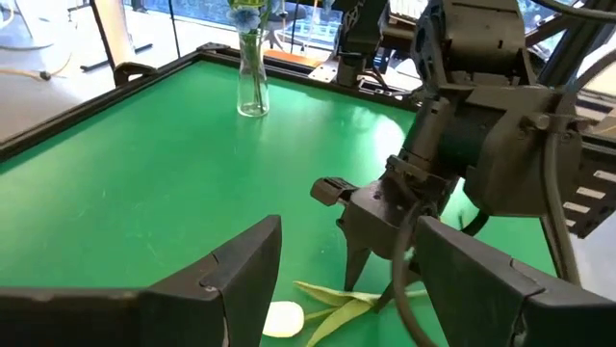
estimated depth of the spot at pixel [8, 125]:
185.9 cm.
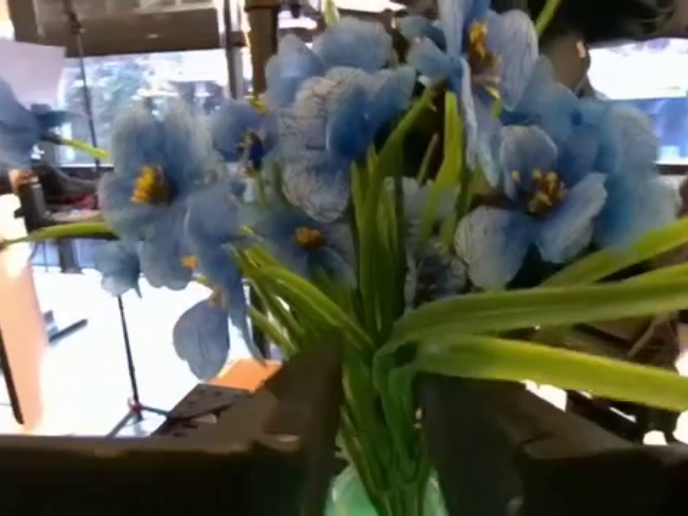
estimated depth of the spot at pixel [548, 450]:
5.3 cm.
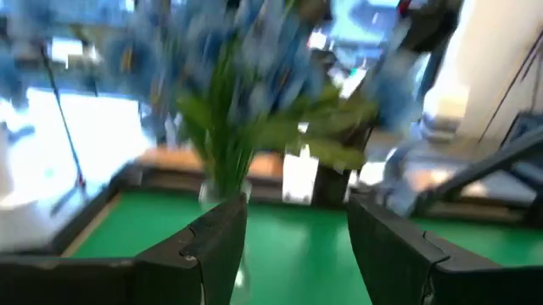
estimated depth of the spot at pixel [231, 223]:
7.7 cm.
